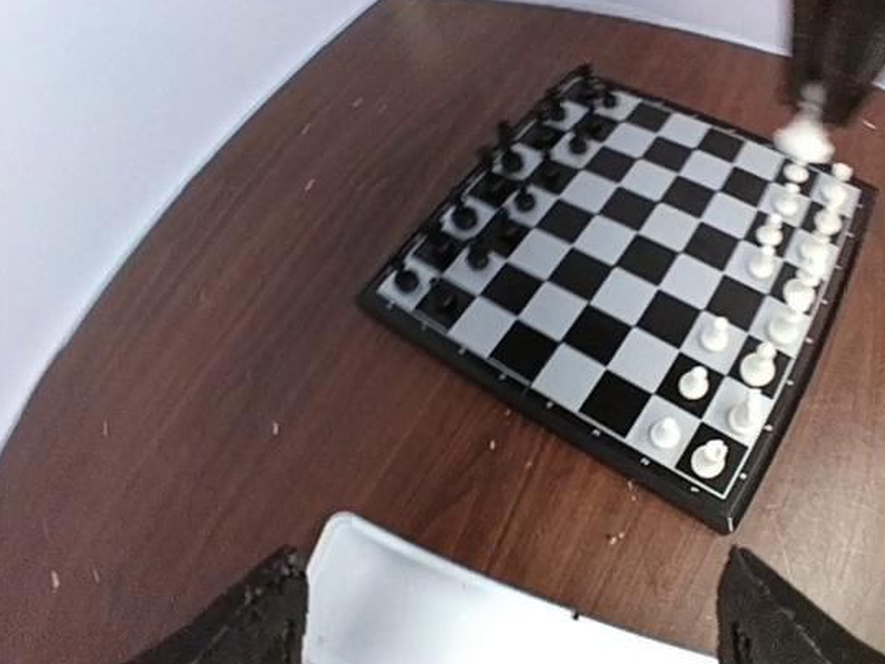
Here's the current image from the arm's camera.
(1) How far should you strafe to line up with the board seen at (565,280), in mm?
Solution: 32 right
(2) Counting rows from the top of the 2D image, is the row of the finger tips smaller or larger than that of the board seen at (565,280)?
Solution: larger
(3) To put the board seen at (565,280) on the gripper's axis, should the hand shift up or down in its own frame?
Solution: down
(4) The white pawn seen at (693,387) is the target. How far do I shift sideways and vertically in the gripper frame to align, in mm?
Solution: 101 right, 81 down
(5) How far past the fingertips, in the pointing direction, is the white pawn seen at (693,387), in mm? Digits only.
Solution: 187
